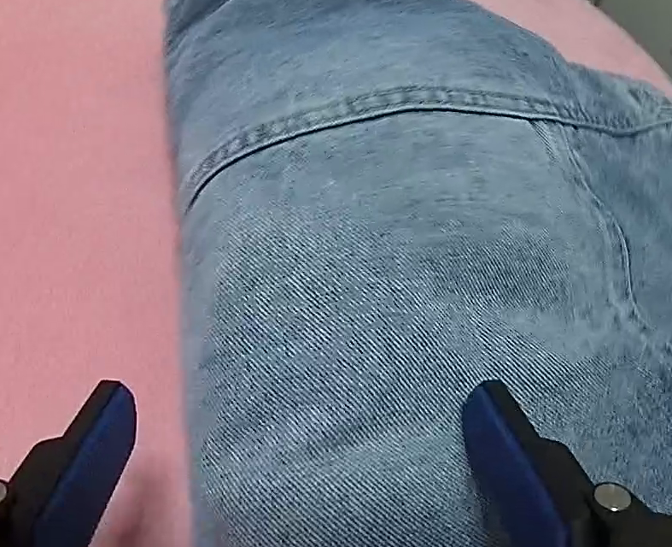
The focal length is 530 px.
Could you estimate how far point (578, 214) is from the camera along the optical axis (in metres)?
0.160

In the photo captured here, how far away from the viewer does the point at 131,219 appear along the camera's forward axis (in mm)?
214

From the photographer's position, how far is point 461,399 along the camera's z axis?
0.375ft

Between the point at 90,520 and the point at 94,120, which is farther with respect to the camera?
the point at 94,120

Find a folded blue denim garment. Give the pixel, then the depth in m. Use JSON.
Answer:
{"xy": [434, 272], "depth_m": 0.129}

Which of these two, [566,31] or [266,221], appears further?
[566,31]

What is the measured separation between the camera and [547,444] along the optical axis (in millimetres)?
88

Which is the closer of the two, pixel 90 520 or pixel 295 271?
pixel 90 520

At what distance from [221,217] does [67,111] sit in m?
0.161

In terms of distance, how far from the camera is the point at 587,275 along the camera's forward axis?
0.485 ft

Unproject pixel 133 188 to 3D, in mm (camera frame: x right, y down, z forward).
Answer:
(-91, -38, 224)

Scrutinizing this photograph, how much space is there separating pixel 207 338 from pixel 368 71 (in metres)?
0.098

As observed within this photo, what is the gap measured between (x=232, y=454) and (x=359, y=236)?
0.061 meters

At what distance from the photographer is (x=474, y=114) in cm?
16.0

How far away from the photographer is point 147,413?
0.167m

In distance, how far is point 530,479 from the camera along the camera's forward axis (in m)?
0.081

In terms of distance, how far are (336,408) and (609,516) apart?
0.208 ft

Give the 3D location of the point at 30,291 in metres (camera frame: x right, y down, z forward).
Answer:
(-0.116, 0.008, 0.178)
